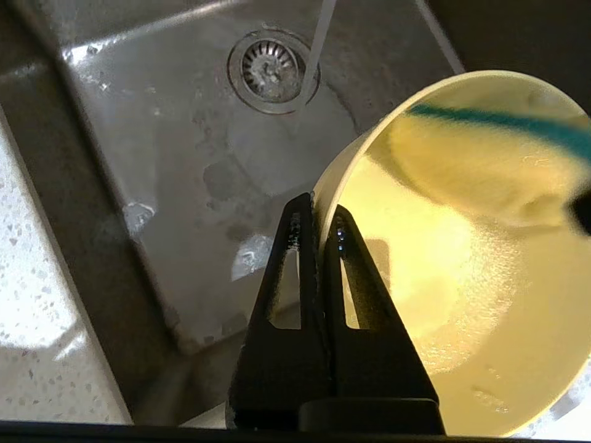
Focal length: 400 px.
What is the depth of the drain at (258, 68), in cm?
50.9
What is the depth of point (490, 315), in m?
0.18
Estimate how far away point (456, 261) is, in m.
0.19
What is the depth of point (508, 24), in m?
0.44
